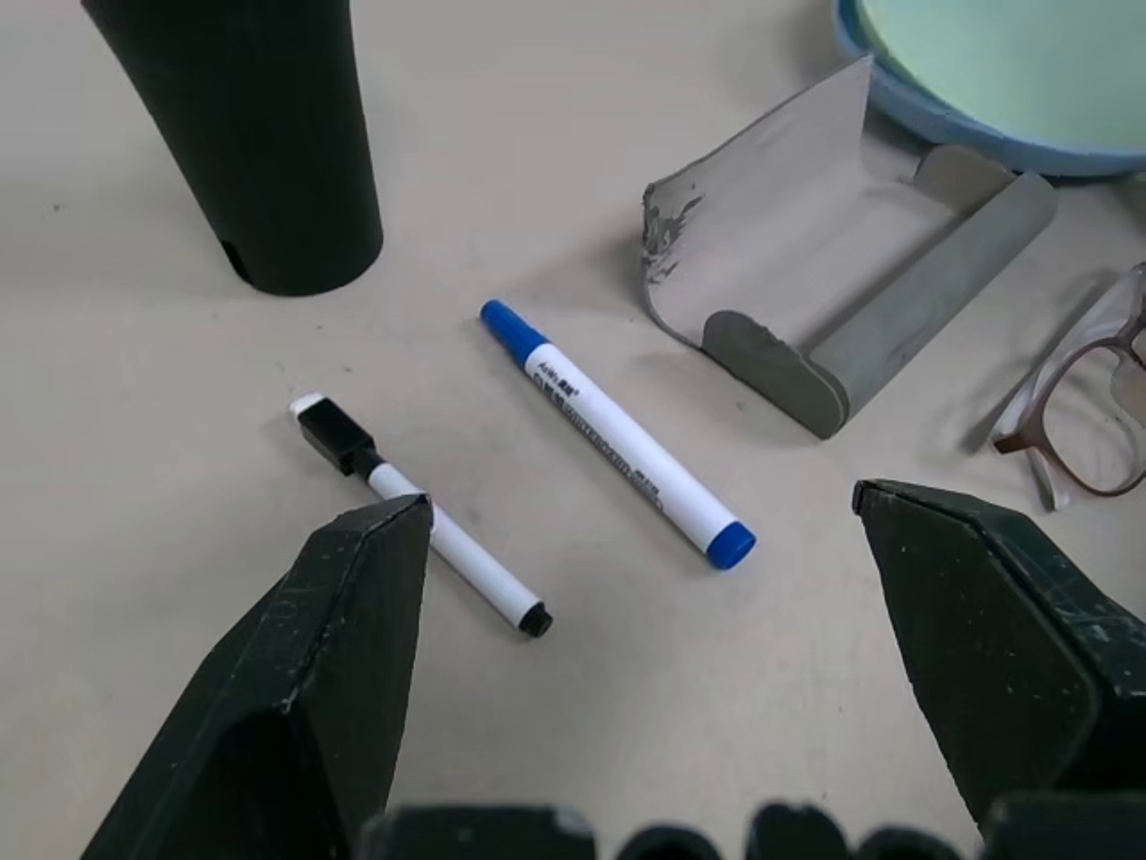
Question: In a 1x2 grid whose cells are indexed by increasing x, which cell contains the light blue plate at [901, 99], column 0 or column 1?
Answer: Column 1.

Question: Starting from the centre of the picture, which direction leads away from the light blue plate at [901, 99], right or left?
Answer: Left.

